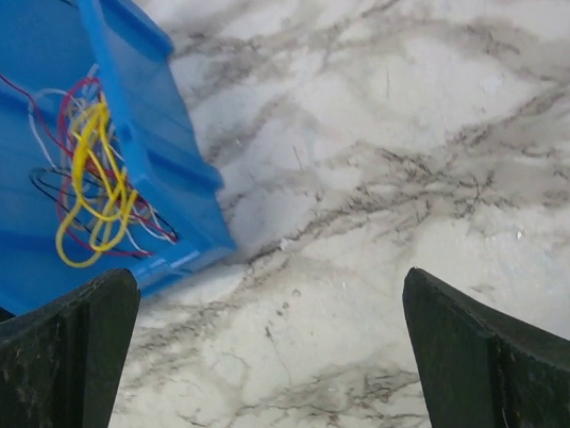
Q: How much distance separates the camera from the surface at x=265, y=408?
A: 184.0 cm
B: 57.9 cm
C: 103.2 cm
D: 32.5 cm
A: D
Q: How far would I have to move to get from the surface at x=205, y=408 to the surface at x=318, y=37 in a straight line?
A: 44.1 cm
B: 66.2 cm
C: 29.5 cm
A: C
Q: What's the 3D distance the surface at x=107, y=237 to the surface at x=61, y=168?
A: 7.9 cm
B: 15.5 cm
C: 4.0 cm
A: A
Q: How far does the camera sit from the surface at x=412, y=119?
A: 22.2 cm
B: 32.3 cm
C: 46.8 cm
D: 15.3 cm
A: B
